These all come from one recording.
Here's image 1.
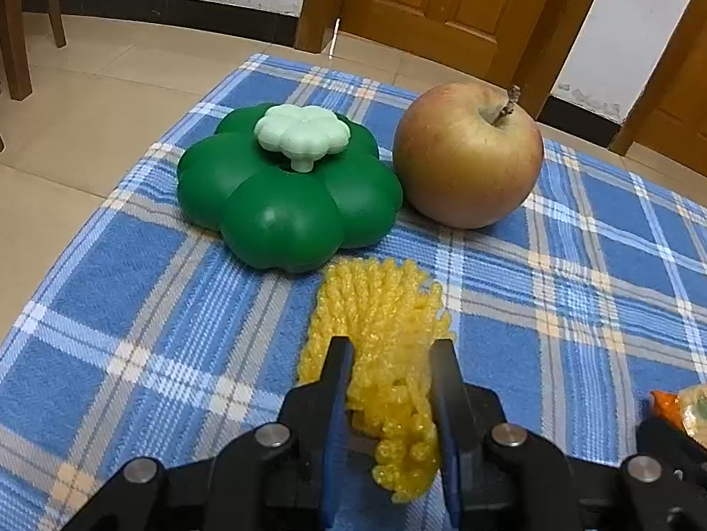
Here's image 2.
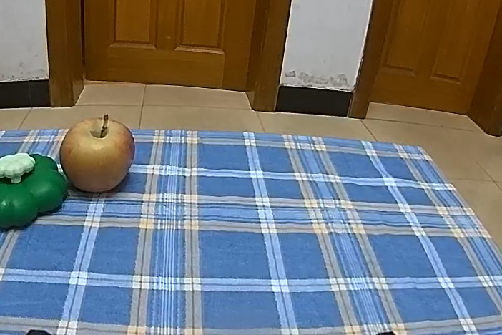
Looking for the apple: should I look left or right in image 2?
left

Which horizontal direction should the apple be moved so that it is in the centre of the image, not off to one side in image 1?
left

